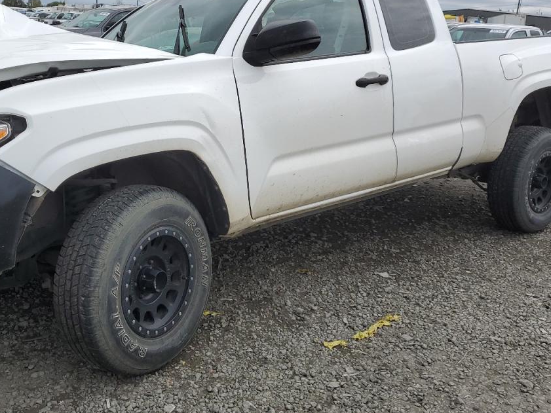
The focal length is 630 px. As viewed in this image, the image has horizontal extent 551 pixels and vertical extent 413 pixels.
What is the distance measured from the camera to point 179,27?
354 centimetres

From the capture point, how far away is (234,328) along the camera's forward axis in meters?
3.38

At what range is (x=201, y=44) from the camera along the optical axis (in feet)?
10.8

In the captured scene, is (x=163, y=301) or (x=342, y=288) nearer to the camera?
(x=163, y=301)

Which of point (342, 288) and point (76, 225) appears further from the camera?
point (342, 288)

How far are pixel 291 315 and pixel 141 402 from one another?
1107 millimetres

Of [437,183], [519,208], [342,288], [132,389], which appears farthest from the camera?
[437,183]

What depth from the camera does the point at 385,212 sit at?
544cm

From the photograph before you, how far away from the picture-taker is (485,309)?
3.73 m

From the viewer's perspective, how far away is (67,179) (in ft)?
8.56

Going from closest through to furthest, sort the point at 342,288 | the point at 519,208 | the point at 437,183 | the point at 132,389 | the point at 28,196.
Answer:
the point at 28,196 → the point at 132,389 → the point at 342,288 → the point at 519,208 → the point at 437,183

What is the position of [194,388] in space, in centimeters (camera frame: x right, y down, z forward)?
(-37, 82, 284)

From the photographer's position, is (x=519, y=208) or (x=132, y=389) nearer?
(x=132, y=389)

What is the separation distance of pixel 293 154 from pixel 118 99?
3.53 ft

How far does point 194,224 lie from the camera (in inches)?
115

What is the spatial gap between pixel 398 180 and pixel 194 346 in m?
1.72

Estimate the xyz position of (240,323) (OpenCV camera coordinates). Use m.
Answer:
(-0.19, 0.64, 3.44)

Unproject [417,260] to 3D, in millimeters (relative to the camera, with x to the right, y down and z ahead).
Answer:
(963, 370, 4409)

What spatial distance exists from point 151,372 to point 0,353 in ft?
2.56

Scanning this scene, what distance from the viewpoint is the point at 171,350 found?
2.88 m

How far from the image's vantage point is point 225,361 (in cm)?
306

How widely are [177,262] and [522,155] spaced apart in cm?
284

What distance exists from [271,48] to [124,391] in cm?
172
